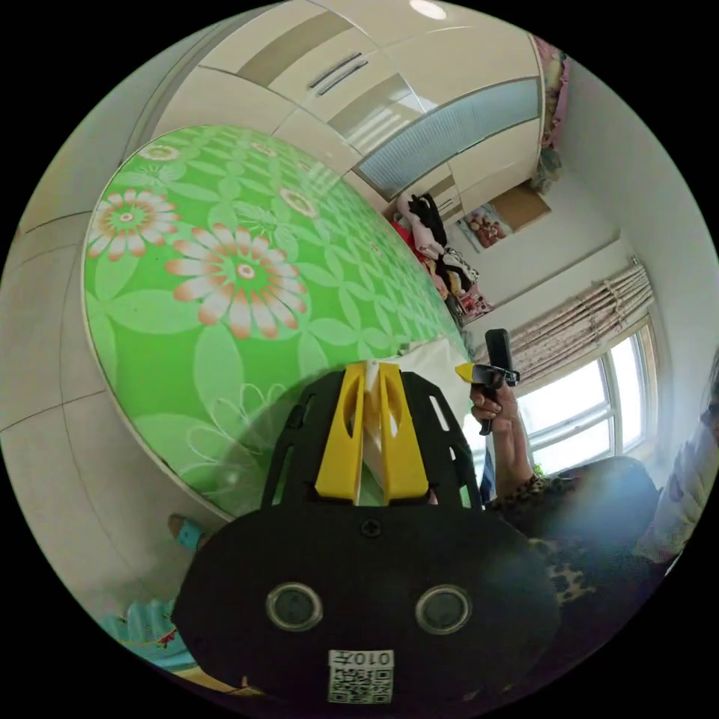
Query: From the camera, how far is point [207, 442]?
Result: The camera is 0.09 meters from point [207, 442].
Query: How far back from the lens is point [480, 313]?
Result: Roughly 2.05 meters from the viewpoint.
Query: From the camera, how far is point [472, 311]?
Result: Its depth is about 2.10 meters.
Query: depth from camera for point [241, 502]
Result: Around 0.09 meters.
Query: Check: point [505, 320] nearer than 3 meters to camera? True or false?
Result: True
Query: Work out how far point [537, 371] is from the camera's viewpoint.
Result: Maybe 1.70 meters.
Query: In the actual world, point [241, 502] is how far from point [505, 320]?
Result: Close to 2.48 meters.
